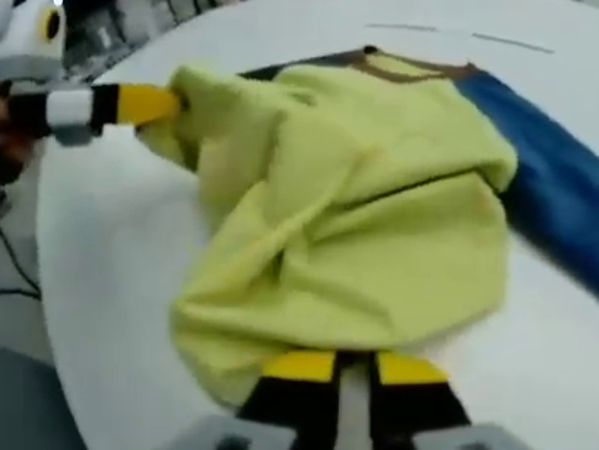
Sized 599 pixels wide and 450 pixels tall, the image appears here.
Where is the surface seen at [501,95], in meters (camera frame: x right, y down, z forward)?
(0.165, -0.108, 0.198)

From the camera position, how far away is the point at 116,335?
0.170 metres

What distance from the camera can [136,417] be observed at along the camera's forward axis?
0.427ft

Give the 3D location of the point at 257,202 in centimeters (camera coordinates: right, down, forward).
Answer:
(-2.1, -1.1, 15.6)

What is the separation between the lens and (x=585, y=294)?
0.318ft

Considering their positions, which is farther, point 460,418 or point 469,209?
point 469,209

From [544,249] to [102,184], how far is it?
0.421 m

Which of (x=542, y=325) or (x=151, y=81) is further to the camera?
(x=151, y=81)

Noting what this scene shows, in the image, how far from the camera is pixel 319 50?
381 mm

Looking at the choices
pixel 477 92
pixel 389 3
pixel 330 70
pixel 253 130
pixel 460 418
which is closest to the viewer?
pixel 460 418

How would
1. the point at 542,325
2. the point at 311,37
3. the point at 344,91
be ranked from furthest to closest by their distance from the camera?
the point at 311,37
the point at 344,91
the point at 542,325

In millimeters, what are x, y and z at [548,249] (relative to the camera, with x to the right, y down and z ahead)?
(125, 15, 119)

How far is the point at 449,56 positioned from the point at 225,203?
0.951 ft

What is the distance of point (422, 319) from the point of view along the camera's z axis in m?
0.114

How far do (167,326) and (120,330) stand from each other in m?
0.045

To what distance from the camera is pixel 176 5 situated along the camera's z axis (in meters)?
4.543

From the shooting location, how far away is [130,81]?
2.327 ft

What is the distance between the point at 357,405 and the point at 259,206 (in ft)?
0.340

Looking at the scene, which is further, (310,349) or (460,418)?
(310,349)

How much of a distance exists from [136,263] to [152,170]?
4.84 inches

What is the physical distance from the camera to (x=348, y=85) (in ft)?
0.876

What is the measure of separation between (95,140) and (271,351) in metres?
0.531

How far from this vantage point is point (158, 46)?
3.566 feet
